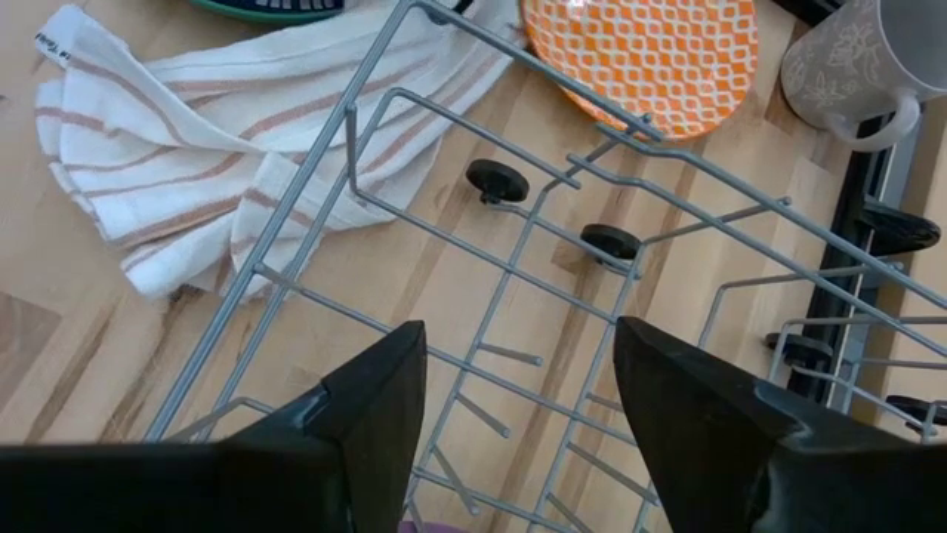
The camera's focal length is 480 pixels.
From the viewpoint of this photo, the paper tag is 29.8 cm away.
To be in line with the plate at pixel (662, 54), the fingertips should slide 14.7 cm to the right.
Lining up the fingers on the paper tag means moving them 27.4 cm to the left and 8.4 cm up.
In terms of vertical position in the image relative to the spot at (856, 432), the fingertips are further up.
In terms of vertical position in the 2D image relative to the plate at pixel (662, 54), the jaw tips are further down.
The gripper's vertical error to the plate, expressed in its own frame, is 8.2 cm up.
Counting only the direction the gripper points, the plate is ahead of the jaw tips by 34.5 cm.
